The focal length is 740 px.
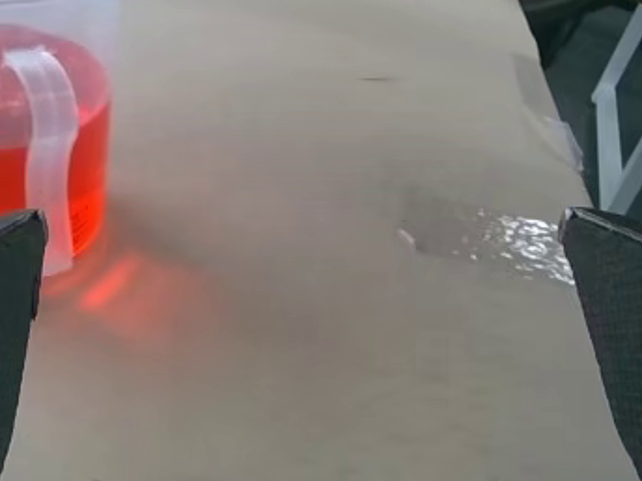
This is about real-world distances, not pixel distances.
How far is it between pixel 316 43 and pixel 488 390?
22.5 centimetres

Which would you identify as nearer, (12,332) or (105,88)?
(12,332)

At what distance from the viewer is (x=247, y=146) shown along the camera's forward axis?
12.34 inches

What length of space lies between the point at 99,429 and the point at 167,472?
0.022m

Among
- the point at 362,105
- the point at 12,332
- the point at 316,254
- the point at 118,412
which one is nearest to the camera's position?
the point at 12,332

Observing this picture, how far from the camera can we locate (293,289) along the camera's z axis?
256 millimetres

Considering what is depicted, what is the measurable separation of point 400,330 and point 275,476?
7.3 cm

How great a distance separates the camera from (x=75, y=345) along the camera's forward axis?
8.49 inches

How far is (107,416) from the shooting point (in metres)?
0.200

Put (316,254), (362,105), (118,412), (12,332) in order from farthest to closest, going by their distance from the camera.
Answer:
(362,105), (316,254), (118,412), (12,332)

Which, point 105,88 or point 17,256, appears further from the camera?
point 105,88

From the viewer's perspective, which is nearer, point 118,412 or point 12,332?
point 12,332

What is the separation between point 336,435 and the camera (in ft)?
0.707

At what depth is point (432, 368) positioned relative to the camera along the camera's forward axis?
24.3 cm

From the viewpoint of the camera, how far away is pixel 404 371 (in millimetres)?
239

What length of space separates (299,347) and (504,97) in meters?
0.220

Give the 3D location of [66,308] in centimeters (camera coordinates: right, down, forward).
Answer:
(-7.9, 2.2, 22.6)

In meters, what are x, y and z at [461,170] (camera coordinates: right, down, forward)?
(0.062, -0.031, 0.336)

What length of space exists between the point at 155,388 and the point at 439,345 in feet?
0.312

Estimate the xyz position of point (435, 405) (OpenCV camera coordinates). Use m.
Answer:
(0.034, 0.050, 0.233)

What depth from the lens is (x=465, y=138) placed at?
358mm

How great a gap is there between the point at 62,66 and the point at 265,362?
0.351 feet

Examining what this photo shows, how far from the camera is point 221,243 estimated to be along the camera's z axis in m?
0.265
